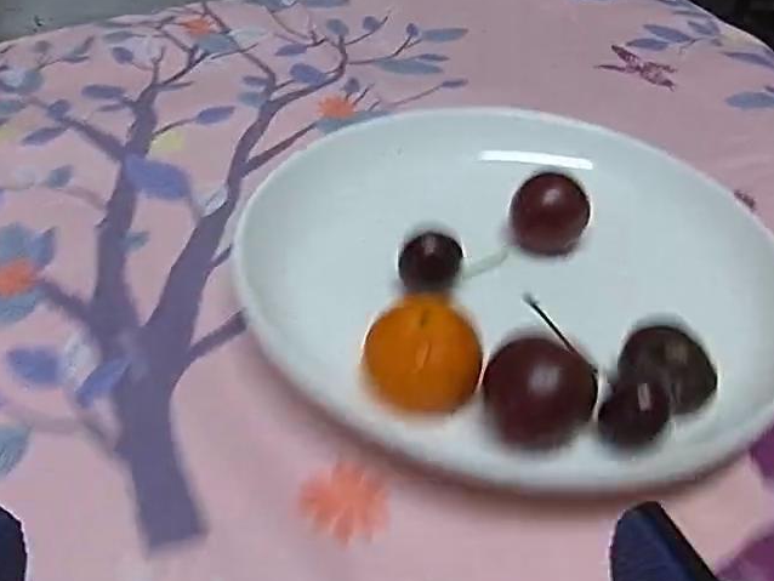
Is it left or right that the dark cherry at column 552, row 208 needs to move in order to be horizontally centred in the image?
(A) left
(B) right
Answer:
A
Is the gripper opening of 18 millimetres too narrow to fit around the smaller orange fruit at column 424, row 349?
(A) Yes
(B) No
Answer:
A
Measured from the dark cherry, is the smaller orange fruit at column 424, row 349 up or down in the camera frame?
(A) up
(B) down
Answer:
B
Which way must the smaller orange fruit at column 424, row 349 move to reach the white plate at column 673, row 246, left or right?
(A) right
(B) left
Answer:
A
In image coordinates, must the smaller orange fruit at column 424, row 349 move up or down to reach the white plate at column 673, row 246?
(A) up
(B) down
Answer:
A
